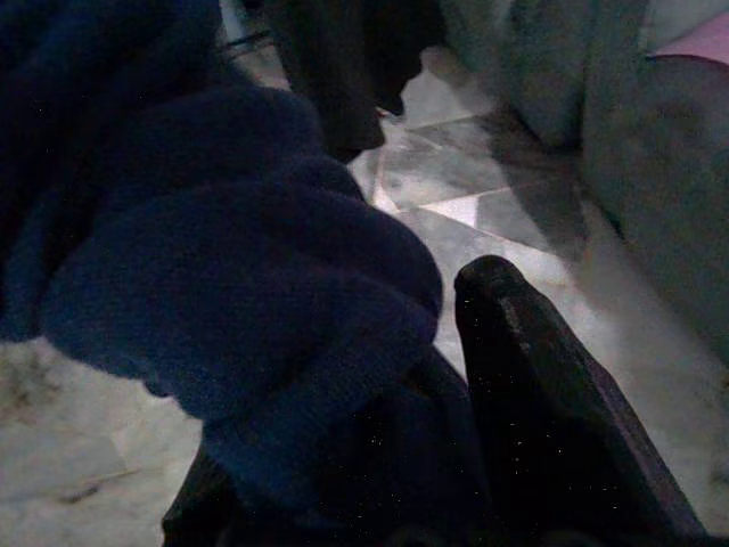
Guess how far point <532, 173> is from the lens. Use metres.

Approx. 1.042 m

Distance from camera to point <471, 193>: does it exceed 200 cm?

Nope

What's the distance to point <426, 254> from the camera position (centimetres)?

Approx. 9.4 cm

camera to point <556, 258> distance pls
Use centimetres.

Approx. 90.3 cm

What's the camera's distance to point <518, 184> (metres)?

Approx. 1.035 m

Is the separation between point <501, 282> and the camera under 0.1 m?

Yep

